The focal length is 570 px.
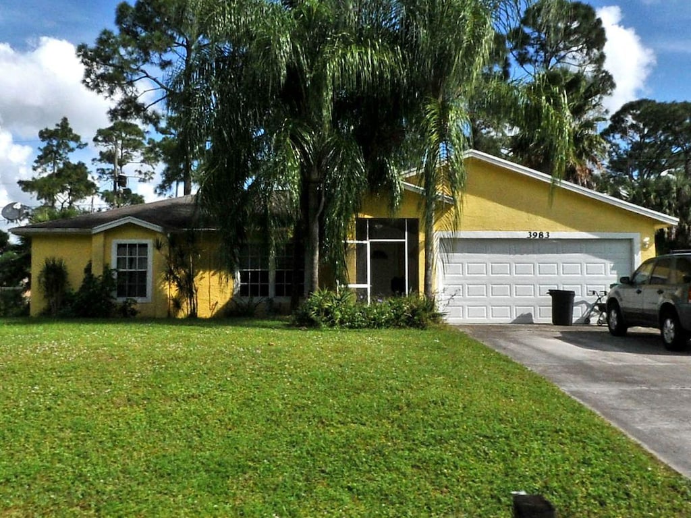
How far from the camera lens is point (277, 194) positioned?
12.0m

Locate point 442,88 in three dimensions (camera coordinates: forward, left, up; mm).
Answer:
(12070, -2039, 3588)

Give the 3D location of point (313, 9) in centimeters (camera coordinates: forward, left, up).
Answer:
(1176, 66, 511)

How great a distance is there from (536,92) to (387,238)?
5.15 meters

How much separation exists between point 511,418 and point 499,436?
0.49 m

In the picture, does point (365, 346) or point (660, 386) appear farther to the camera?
point (365, 346)

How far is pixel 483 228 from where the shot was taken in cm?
1501

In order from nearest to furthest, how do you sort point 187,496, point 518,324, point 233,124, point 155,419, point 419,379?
point 187,496, point 155,419, point 419,379, point 233,124, point 518,324

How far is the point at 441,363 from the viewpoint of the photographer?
815cm

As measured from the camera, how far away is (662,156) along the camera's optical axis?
44250mm

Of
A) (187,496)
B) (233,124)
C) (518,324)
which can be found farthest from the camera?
(518,324)

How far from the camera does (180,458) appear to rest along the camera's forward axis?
5.00 meters

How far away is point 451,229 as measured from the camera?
46.2 ft

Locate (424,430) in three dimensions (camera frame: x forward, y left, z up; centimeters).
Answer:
(552, -76, -165)

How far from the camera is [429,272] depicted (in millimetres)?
12859

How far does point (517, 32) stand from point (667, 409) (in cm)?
954

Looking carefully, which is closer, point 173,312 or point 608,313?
point 608,313

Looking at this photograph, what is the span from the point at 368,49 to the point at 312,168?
272cm

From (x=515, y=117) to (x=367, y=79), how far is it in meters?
3.48

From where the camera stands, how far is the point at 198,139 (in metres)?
12.4

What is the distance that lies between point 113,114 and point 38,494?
26.6 metres

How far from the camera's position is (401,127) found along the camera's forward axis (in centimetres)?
1262

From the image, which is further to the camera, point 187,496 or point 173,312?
point 173,312
